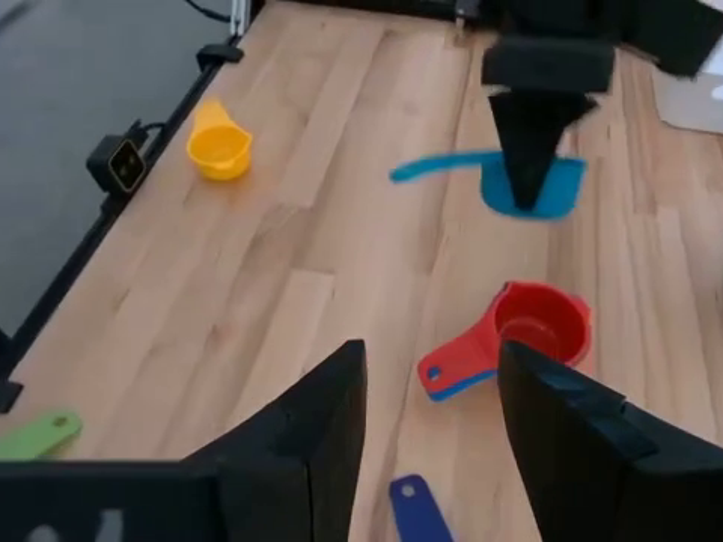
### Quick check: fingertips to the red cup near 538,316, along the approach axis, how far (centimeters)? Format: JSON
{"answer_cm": 29.2}

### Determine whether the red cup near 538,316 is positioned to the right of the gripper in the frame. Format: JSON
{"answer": true}

